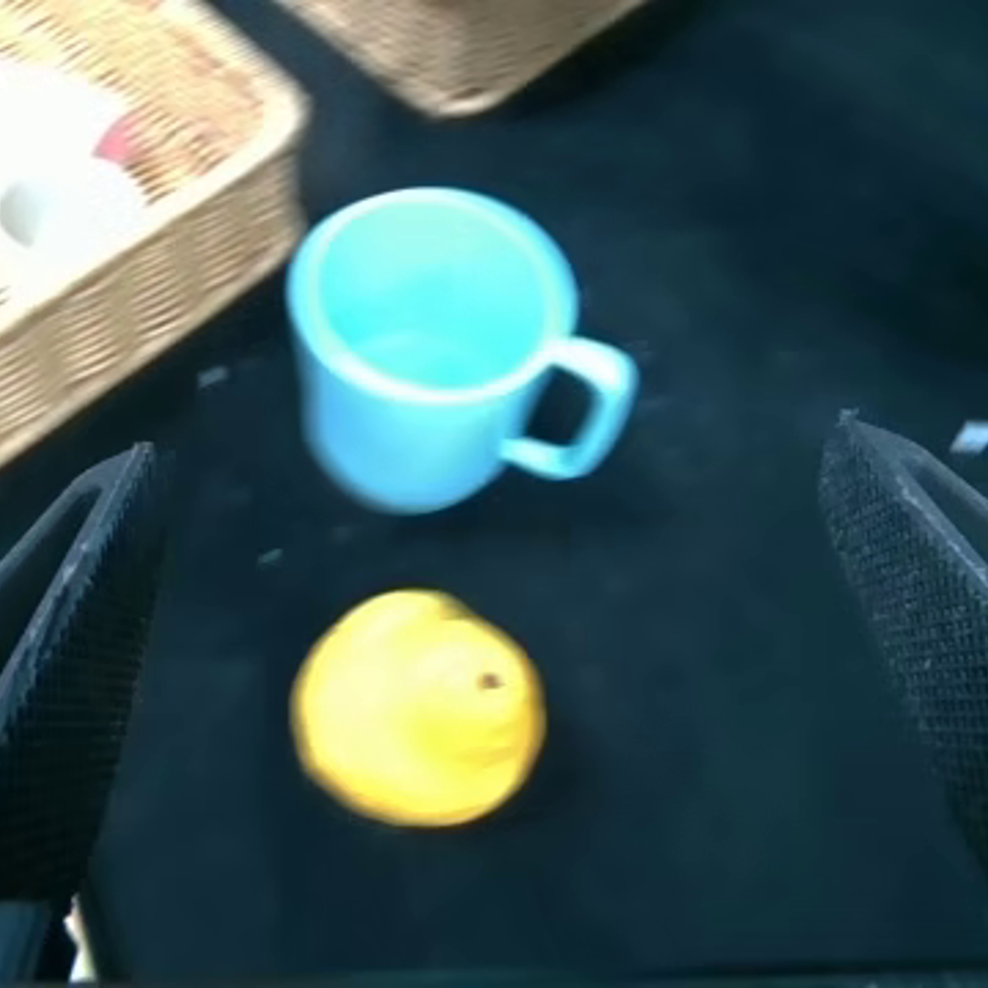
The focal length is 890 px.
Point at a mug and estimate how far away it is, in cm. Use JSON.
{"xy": [429, 278], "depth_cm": 30.9}
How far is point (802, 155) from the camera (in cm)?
44.4
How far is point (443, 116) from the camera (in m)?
0.43
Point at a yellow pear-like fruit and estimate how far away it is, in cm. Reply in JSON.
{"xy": [418, 695], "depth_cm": 23.9}
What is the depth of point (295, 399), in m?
0.35
